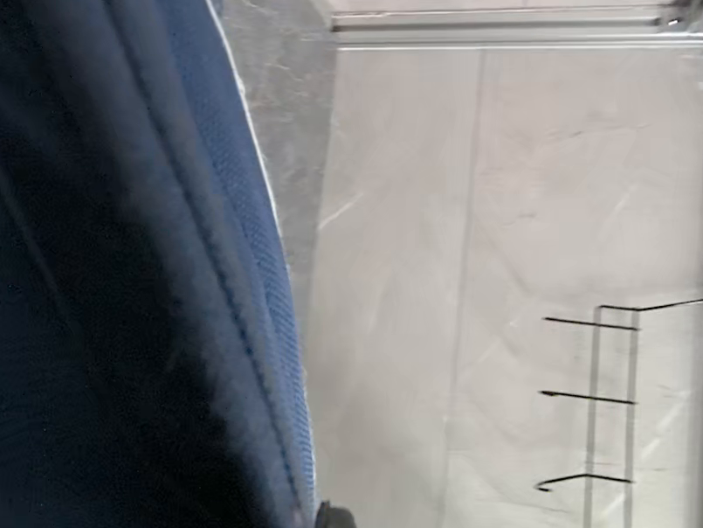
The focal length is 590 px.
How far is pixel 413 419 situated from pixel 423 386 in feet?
0.130

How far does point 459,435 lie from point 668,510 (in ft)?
0.729

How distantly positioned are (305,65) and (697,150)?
1.472 ft

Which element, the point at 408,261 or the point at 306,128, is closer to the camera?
the point at 306,128

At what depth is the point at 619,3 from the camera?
672 mm

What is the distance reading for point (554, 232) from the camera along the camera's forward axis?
71.8 centimetres

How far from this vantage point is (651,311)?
2.257 ft

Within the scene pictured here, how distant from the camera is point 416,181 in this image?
76.0 cm

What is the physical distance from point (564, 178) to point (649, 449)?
294 millimetres

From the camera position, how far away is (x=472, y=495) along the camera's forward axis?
2.383 ft

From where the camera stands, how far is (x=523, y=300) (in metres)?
0.724

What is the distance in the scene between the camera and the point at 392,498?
2.471ft

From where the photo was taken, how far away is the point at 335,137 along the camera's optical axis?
0.788 meters

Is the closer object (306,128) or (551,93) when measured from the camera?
(306,128)

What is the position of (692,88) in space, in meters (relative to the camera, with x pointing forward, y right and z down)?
(0.687, 0.383, -0.188)

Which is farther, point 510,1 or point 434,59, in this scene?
point 434,59

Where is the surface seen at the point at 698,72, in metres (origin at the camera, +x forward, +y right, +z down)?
(0.685, 0.389, -0.205)

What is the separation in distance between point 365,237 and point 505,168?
19.2 cm

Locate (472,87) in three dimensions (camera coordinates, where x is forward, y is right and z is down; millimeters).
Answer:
(747, 151, -212)

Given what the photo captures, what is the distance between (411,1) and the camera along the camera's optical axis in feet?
2.305

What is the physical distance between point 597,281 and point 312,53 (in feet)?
1.345
